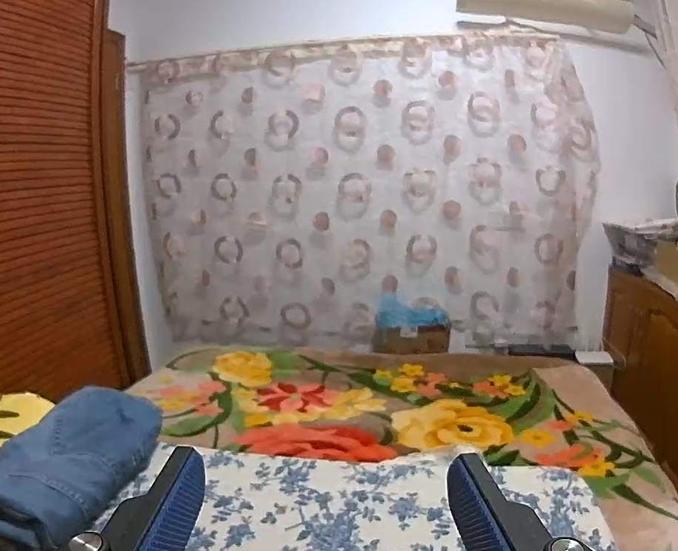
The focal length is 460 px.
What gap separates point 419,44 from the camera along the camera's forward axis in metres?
1.989

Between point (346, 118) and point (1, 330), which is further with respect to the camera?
point (346, 118)

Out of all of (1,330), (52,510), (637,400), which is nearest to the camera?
(52,510)

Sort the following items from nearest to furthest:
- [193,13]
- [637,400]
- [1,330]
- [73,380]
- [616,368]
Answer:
1. [1,330]
2. [73,380]
3. [637,400]
4. [616,368]
5. [193,13]

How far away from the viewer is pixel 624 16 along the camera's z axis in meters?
1.640

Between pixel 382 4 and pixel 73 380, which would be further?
pixel 382 4

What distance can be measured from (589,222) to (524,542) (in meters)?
2.308

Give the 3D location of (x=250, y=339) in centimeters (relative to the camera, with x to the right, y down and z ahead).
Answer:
(-47.2, 33.4, 236.5)

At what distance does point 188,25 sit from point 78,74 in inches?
48.02

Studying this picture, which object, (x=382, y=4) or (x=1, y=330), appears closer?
(x=1, y=330)

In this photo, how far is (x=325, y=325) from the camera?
7.537ft

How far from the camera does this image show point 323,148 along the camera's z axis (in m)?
2.151

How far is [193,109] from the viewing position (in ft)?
7.181

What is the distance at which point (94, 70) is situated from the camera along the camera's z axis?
48.13 inches

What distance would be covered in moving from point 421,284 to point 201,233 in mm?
1147

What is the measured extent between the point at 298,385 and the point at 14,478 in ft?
3.490

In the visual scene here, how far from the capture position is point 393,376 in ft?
4.639

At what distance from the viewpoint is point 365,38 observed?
79.35 inches

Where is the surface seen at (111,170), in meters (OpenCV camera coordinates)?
(-0.756, -0.372, 1.371)

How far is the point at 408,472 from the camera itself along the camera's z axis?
48.5cm

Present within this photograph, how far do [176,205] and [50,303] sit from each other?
1.285 metres

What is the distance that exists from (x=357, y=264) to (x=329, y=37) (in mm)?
1161

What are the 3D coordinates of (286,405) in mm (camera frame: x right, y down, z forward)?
(-149, 369, 1260)
